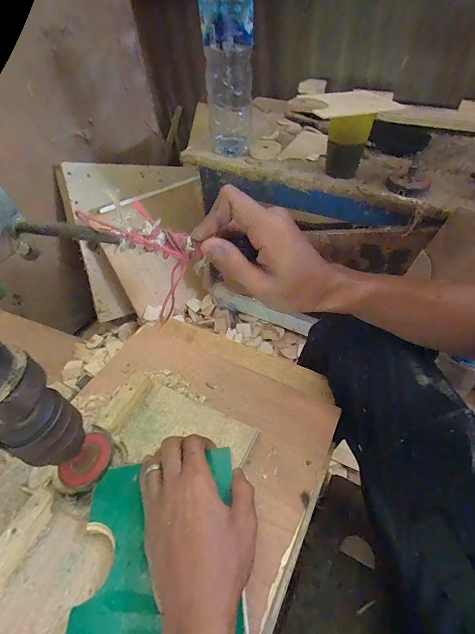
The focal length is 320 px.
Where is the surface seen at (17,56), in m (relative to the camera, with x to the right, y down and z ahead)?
(-0.471, -0.561, 0.663)

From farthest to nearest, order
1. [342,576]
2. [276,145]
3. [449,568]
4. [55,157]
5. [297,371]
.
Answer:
[55,157], [276,145], [342,576], [297,371], [449,568]

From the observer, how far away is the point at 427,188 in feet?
1.62

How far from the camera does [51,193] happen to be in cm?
80.9

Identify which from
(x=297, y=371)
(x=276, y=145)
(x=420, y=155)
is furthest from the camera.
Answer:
(x=276, y=145)

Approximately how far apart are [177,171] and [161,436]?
0.85 metres

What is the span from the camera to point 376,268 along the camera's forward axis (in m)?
0.59

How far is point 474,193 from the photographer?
0.48 metres

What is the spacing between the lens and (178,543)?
0.830 feet

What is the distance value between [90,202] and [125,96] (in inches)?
14.33

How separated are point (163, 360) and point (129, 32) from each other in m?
0.97

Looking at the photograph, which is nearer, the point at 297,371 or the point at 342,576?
the point at 297,371

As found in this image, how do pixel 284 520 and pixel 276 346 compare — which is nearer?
pixel 284 520

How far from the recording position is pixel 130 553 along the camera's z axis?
298 millimetres

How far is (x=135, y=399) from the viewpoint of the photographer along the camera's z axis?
39.8 cm

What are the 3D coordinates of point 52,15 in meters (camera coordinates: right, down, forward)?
(-0.418, -0.679, 0.684)

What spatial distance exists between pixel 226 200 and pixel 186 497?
0.23m

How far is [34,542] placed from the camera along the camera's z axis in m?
0.33

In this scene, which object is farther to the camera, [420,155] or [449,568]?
[420,155]

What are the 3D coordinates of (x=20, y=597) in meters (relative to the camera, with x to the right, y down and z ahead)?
(-0.183, 0.235, 0.308)

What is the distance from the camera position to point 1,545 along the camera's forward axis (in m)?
0.32

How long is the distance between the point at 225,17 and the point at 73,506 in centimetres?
68.5

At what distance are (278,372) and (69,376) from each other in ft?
1.75
